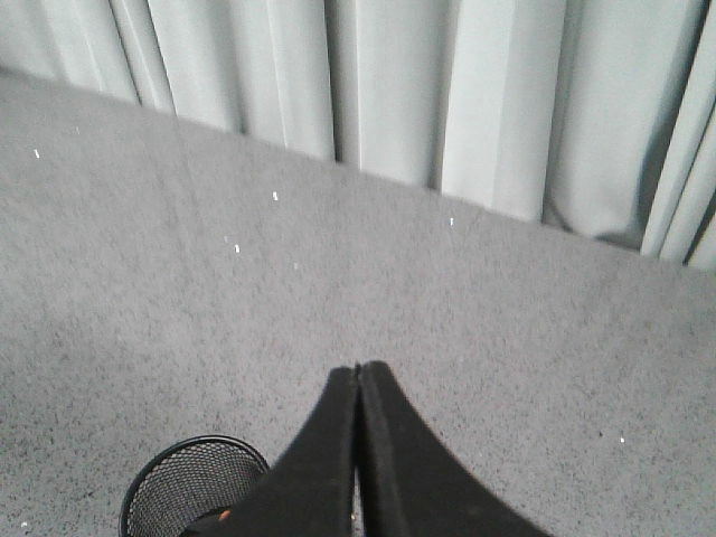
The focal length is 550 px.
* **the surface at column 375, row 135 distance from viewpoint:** 706 millimeters
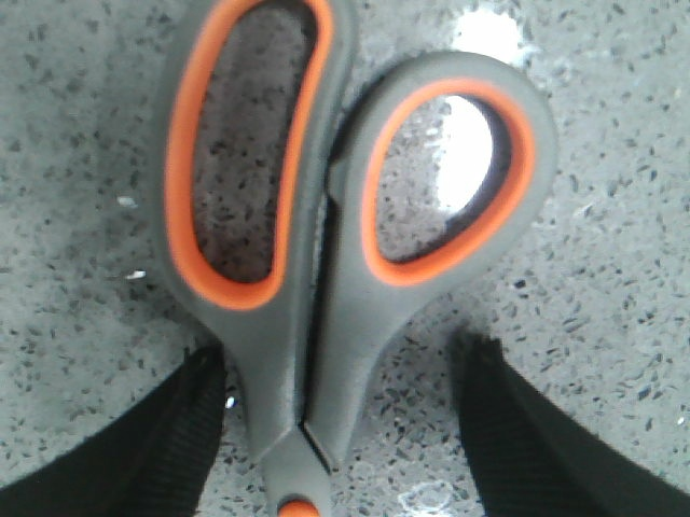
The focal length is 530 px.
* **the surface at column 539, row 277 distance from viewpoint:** 120 millimeters
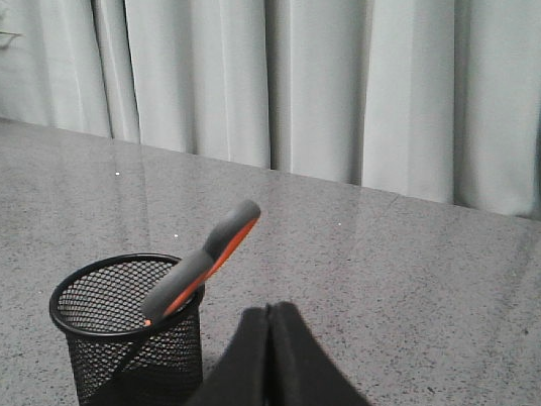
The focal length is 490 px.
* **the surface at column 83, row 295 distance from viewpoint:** 319 millimeters
